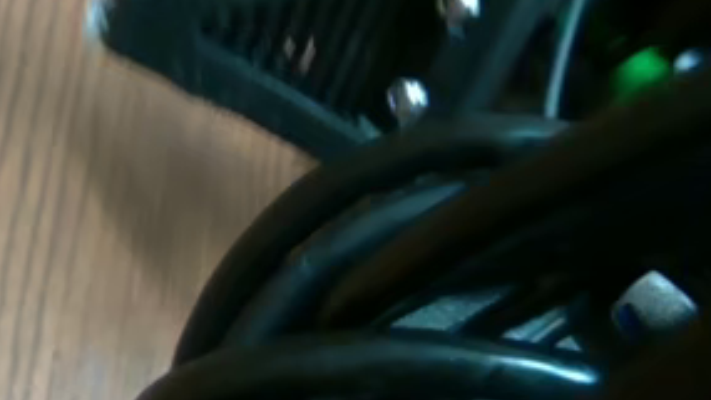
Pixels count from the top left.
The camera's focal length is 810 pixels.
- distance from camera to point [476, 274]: 8.4 centimetres.
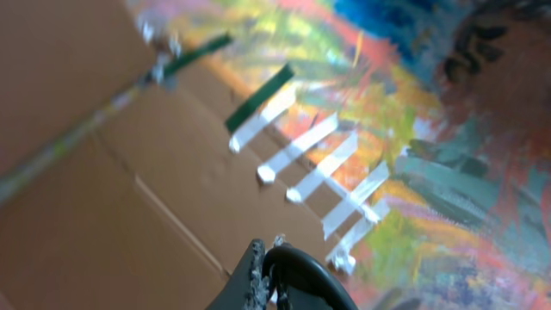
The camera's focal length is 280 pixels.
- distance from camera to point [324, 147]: 90.4 centimetres.
